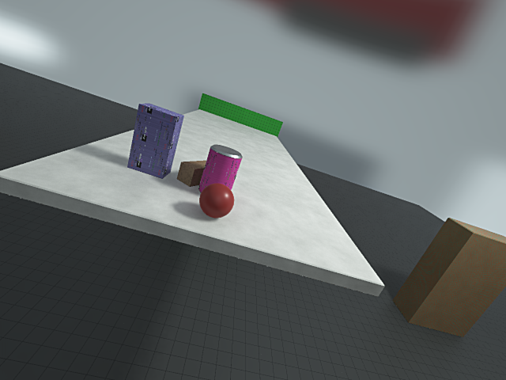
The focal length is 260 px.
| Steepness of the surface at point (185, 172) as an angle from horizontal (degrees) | 90° |
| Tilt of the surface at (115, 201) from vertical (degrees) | 90° |
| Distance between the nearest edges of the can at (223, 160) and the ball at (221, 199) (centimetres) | 3.8 cm |
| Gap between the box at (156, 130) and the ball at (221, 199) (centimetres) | 13.3 cm |
